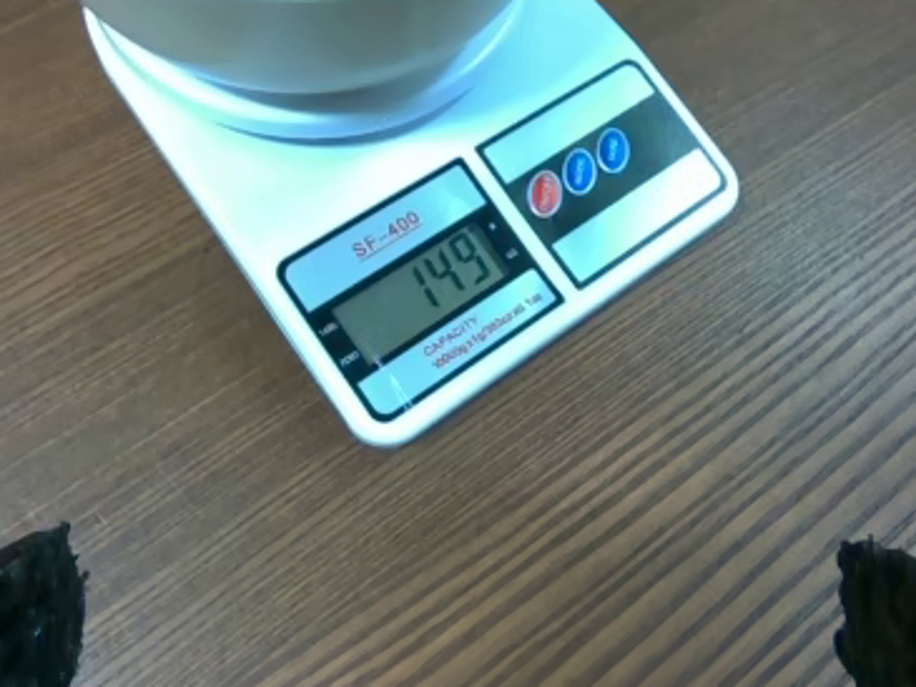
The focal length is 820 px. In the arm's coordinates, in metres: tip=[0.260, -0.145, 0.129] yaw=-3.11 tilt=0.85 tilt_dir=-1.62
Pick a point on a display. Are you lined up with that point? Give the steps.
Display: pixel (422, 292)
Spot straight below the gripper: (426, 610)
Error right in the image ~ -0.005 m
Error up in the image ~ 0.087 m
Image right, in the arm's axes = (cos(yaw), sin(yaw)) = (cos(-3.11), sin(-3.11)) = (-1.000, -0.032)
Image up, in the arm's axes = (-sin(yaw), cos(yaw)) = (0.032, -1.000)
Move = error right * image right + error up * image up = -0.005 * (-1.000, -0.032) + 0.087 * (0.032, -1.000) = (0.008, -0.087) m
Goal = tip + move = (0.260, -0.145) + (0.008, -0.087) = (0.268, -0.232) m
Length of the move = sqrt(0.008**2 + (-0.087)**2) = 0.087 m
Lined up (within 0.02 m)? 0.087 >= 0.02, so no
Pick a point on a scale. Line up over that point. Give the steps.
Scale: pixel (440, 209)
Spot straight below the gripper: (426, 610)
Error right in the image ~ 0.000 m
Error up in the image ~ 0.114 m
Image right, in the arm's axes = (cos(yaw), sin(yaw)) = (cos(-3.11), sin(-3.11)) = (-1.000, -0.032)
Image up, in the arm's axes = (-sin(yaw), cos(yaw)) = (0.032, -1.000)
Move = error right * image right + error up * image up = 0.000 * (-1.000, -0.032) + 0.114 * (0.032, -1.000) = (0.004, -0.114) m
Goal = tip + move = (0.260, -0.145) + (0.004, -0.114) = (0.264, -0.259) m
Length of the move = sqrt(0.004**2 + (-0.114)**2) = 0.114 m
Already lined up (within 0.02 m)? 0.114 >= 0.02, so no
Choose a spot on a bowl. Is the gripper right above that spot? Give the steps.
Bowl: pixel (272, 41)
Spot straight below the gripper: (426, 610)
Error right in the image ~ -0.043 m
Error up in the image ~ 0.119 m
Image right, in the arm's axes = (cos(yaw), sin(yaw)) = (cos(-3.11), sin(-3.11)) = (-1.000, -0.032)
Image up, in the arm's axes = (-sin(yaw), cos(yaw)) = (0.032, -1.000)
Move = error right * image right + error up * image up = -0.043 * (-1.000, -0.032) + 0.119 * (0.032, -1.000) = (0.047, -0.118) m
Goal = tip + move = (0.260, -0.145) + (0.047, -0.118) = (0.307, -0.263) m
Length of the move = sqrt(0.047**2 + (-0.118)**2) = 0.127 m
Lined up (within 0.02 m)? 0.127 >= 0.02, so no
